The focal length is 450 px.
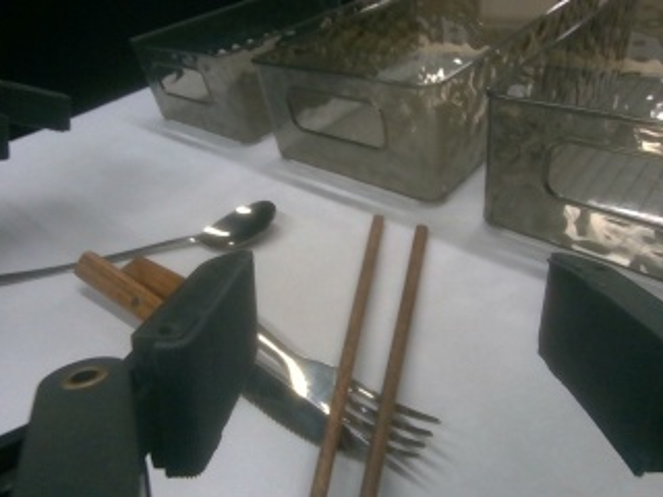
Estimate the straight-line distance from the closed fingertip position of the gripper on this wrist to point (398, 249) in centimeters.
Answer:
14.3

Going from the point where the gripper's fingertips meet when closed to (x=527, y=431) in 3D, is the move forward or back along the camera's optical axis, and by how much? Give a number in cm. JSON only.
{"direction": "forward", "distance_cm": 4.8}

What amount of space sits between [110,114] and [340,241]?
0.377 m

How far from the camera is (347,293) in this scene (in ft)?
0.763

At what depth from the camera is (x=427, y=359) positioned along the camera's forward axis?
0.192m

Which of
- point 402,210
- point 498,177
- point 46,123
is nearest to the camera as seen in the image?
point 498,177

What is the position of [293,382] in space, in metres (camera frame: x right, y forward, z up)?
(-0.016, 0.188, -0.055)

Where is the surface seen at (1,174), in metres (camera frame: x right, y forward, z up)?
(-0.300, 0.426, 0.067)

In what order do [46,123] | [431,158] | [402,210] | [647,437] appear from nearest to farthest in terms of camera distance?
1. [647,437]
2. [431,158]
3. [402,210]
4. [46,123]

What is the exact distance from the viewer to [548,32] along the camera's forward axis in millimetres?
304

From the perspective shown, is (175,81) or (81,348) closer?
(81,348)

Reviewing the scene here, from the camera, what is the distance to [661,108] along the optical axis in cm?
32.6

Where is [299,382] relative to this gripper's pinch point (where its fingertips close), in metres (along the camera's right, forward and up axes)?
(-0.028, 0.076, -0.049)

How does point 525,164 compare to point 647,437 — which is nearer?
point 647,437

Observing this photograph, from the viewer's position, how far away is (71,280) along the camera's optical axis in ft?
0.923

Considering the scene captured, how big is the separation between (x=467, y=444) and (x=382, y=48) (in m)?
0.355

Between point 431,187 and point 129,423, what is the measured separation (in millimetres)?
235

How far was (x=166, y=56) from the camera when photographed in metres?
0.397

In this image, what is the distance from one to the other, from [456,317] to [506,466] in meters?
0.070

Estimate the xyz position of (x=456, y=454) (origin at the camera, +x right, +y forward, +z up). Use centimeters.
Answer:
(4.5, 15.8, -7.4)

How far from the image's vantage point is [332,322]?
0.718ft

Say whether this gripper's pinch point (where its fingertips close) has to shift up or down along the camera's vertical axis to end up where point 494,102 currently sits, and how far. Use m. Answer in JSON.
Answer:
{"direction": "up", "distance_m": 0.075}

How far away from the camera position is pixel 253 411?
0.188 m

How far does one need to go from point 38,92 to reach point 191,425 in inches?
12.28

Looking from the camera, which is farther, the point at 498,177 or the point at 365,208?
the point at 365,208

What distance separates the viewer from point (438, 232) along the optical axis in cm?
25.7

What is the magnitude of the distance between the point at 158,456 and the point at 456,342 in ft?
0.490
